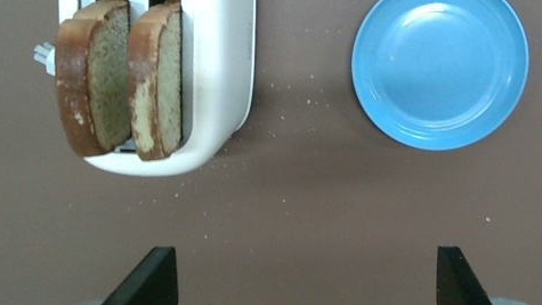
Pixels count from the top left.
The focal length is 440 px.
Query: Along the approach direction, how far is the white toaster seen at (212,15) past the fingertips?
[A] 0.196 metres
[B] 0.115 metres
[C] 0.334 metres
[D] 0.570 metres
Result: [A] 0.196 metres
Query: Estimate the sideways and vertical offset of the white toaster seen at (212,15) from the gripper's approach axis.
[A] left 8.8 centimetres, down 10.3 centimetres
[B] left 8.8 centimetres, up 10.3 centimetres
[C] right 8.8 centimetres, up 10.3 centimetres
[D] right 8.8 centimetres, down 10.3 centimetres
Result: [B] left 8.8 centimetres, up 10.3 centimetres
